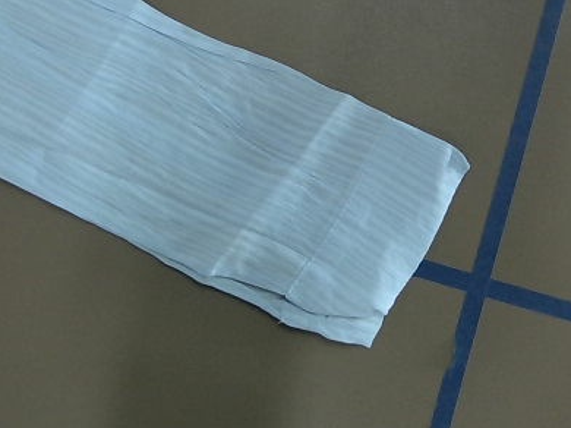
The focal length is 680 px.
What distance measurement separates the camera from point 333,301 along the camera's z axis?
35.2 centimetres

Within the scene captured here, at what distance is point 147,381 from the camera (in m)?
0.358

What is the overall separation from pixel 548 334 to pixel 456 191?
0.088 m

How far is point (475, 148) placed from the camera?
0.358 meters

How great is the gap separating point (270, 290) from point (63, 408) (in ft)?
0.403

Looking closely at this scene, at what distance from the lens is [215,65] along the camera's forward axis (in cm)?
36.6

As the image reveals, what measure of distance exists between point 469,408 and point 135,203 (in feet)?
0.669

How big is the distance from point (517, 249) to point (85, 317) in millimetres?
230

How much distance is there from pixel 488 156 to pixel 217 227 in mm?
149

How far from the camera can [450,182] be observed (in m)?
0.354

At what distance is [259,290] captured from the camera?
35.7 centimetres

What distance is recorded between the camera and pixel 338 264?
35.4 centimetres

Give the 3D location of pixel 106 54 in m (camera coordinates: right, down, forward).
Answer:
(-0.097, -0.086, 0.366)

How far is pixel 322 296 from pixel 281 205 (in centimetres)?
5.2

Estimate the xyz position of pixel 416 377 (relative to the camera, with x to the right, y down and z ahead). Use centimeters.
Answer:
(6.8, 8.4, 35.3)

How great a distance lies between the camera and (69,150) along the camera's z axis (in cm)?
36.5

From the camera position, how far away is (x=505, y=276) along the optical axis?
0.353 metres

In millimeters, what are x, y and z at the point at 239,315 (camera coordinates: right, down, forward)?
(-24, 53, 359)
